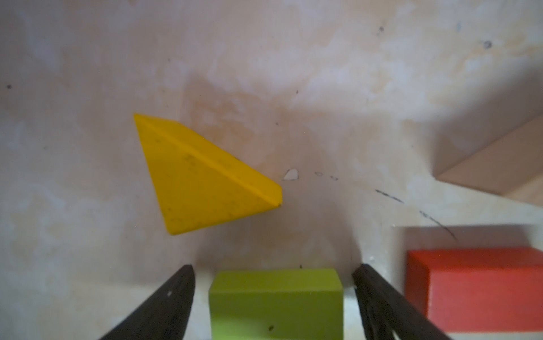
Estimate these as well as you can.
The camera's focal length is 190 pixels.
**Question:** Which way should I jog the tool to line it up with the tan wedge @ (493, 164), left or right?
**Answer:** Right for the tan wedge @ (493, 164).

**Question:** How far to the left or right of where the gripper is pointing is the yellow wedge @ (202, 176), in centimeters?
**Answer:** Something like 2.5 cm to the left.

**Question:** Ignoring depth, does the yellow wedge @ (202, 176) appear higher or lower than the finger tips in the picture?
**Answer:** The yellow wedge @ (202, 176) is higher in the picture.

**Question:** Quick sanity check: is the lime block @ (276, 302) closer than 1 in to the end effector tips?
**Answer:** yep

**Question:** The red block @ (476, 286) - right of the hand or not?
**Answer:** yep

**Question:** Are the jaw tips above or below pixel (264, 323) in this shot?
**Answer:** In the shot, the jaw tips are above pixel (264, 323).

